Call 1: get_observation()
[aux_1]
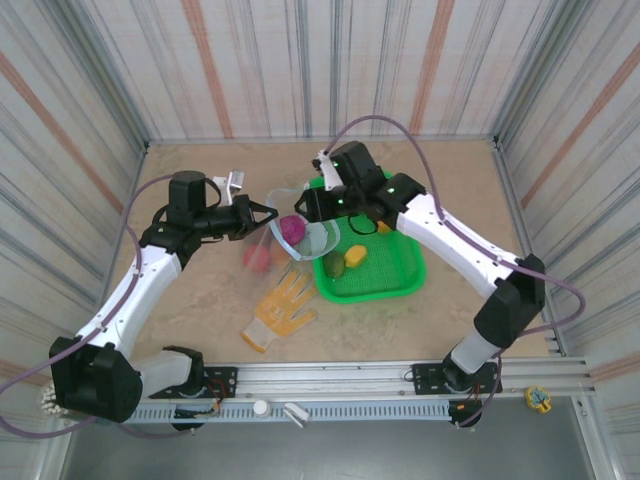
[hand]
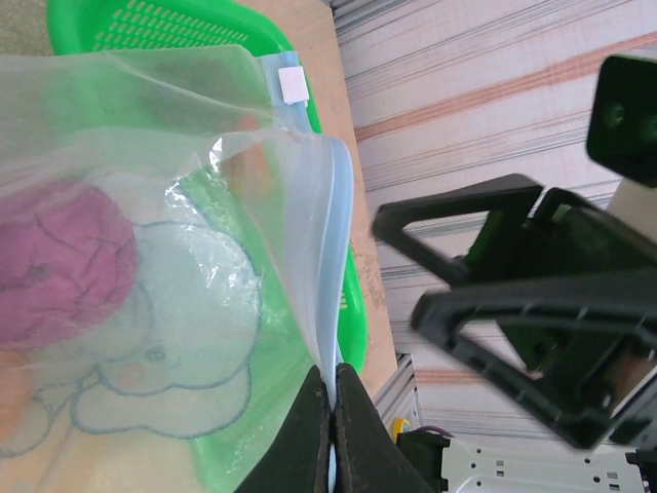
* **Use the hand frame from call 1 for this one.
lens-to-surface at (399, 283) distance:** 835 mm.
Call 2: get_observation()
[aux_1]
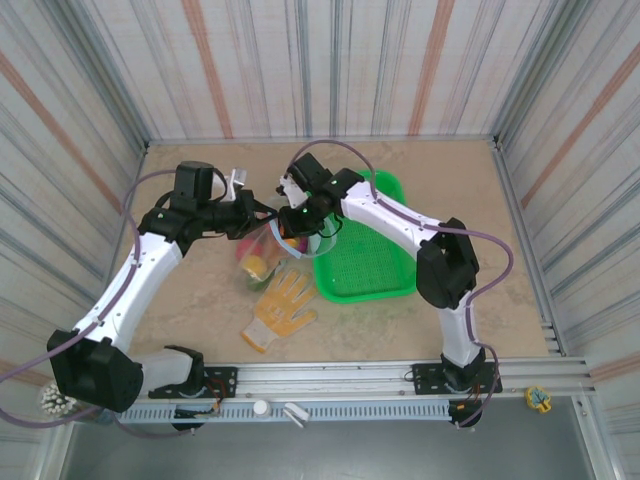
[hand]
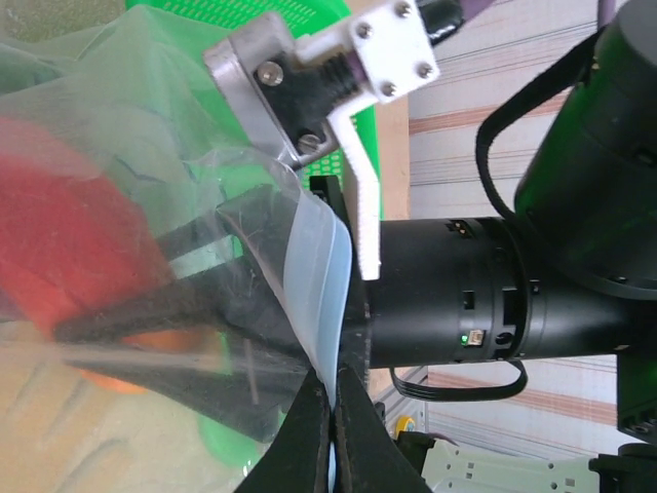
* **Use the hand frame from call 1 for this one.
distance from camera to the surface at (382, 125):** 813 mm.
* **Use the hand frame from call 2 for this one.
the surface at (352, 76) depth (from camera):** 95 mm.
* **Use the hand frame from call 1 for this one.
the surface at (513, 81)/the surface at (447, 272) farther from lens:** The surface at (513, 81).
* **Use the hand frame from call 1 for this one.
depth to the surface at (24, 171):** 253 mm.
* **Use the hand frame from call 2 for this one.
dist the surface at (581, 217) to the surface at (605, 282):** 27 mm.
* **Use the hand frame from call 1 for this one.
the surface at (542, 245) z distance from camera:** 185 mm.
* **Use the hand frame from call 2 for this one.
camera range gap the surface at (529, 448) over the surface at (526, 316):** 605 mm.
